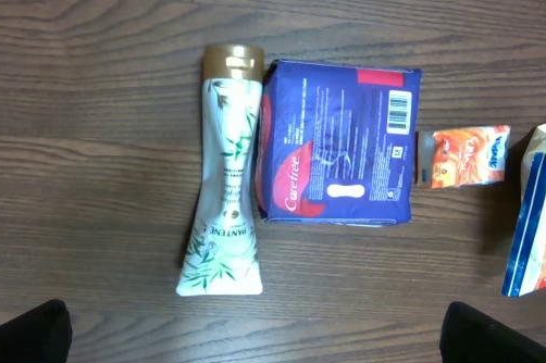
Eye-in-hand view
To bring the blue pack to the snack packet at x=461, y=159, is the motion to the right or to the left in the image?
right
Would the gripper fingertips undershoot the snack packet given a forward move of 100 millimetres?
yep
